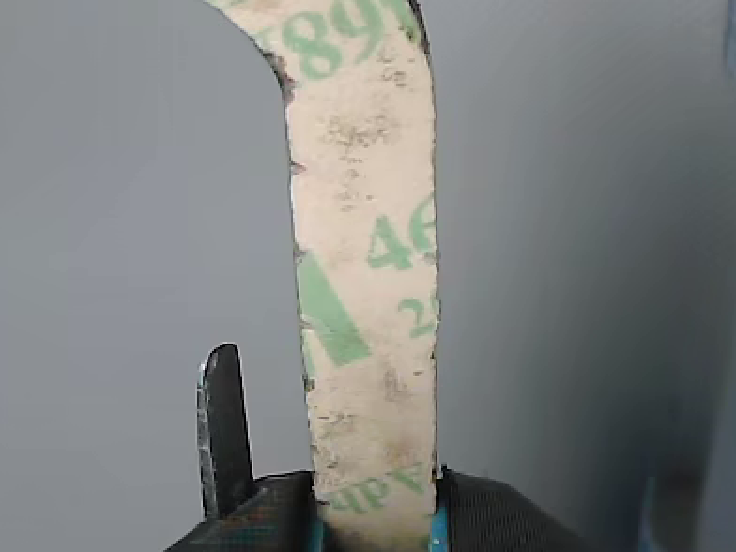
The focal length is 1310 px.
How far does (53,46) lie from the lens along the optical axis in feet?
0.631

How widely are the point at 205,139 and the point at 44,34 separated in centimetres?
3.1

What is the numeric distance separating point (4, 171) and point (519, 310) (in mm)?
86

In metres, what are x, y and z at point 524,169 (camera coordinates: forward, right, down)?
(0.180, 0.022, -0.015)

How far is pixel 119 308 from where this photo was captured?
0.683 feet

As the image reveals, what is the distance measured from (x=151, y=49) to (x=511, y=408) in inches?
3.01

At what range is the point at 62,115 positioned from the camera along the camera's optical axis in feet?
0.647

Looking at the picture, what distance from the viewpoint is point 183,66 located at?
0.620ft

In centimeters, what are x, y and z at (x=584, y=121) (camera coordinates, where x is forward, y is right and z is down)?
(17.5, 2.9, -2.1)

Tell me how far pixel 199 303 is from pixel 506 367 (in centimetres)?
4.9

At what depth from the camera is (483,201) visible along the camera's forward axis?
0.183 m

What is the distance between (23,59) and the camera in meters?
0.194

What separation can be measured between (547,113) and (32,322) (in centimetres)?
9.5

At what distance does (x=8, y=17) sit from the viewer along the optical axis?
191 mm

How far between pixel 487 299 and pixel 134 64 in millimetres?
64

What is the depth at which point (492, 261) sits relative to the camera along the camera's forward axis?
186mm

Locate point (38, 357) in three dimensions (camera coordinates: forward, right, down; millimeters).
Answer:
(217, -57, 14)

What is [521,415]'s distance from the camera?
7.63 inches
